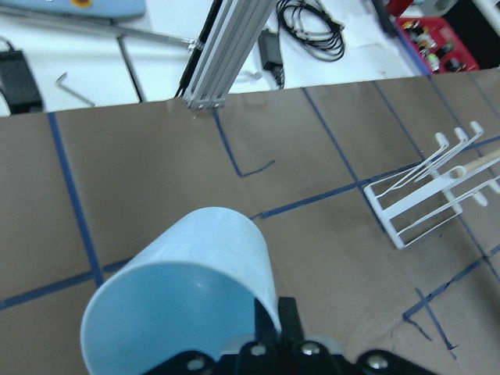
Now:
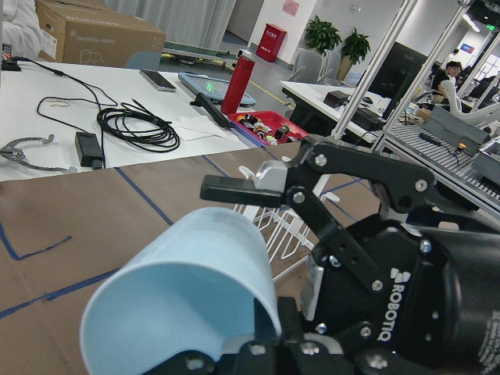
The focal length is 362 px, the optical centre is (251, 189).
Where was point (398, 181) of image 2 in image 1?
out of view
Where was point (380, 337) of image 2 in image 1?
out of view
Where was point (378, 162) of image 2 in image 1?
moved
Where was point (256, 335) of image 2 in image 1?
on the gripper
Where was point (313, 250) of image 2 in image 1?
moved
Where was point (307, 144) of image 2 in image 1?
moved
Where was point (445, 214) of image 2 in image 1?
out of view
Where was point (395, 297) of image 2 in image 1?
out of view
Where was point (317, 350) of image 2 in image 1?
on the gripper
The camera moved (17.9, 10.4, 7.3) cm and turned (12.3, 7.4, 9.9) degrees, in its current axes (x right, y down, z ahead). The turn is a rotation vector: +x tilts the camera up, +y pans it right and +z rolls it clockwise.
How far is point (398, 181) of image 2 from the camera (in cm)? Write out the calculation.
Match in image 1: out of view, so can't triangulate
Estimated depth ~ 16.7 cm
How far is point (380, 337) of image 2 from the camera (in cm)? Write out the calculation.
Match in image 1: out of view, so can't triangulate
Estimated depth ~ 17.9 cm
